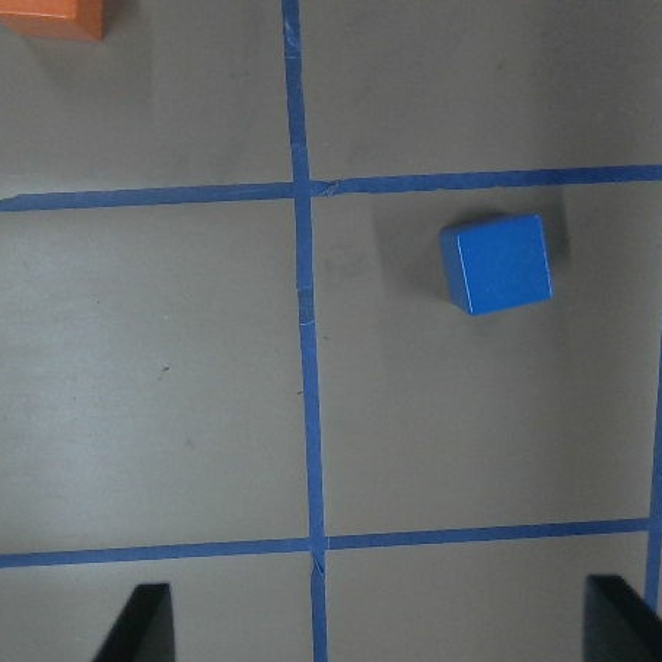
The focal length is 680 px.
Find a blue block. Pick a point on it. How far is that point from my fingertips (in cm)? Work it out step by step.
Where the fingertips would meet: pixel (373, 594), depth ≈ 16.0 cm
Blue block: pixel (497, 269), depth ≈ 38.5 cm
Forward = object depth - fingertip depth = 38.5 - 16.0 = 22.5 cm
Right of the fingertips ≈ 8.7 cm
Down from the fingertips ≈ -10.4 cm
Total distance = √(forward² + right² + down²) = √(22.5² + 8.7² + (-10.4)²) = 26.3 cm
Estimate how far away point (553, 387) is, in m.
0.453
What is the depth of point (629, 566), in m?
0.483
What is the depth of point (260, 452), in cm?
45.5
